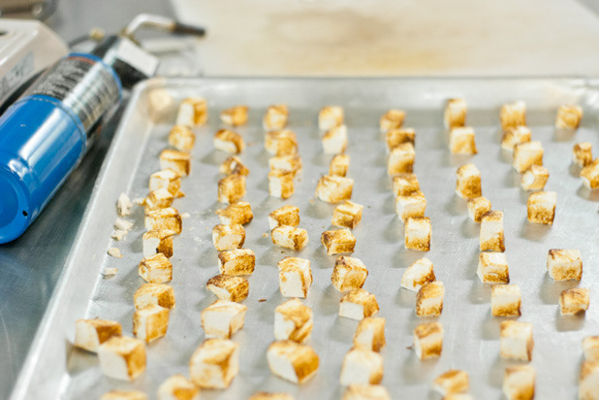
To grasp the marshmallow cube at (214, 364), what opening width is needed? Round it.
3 centimeters
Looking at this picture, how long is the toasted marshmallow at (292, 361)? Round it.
3 centimeters
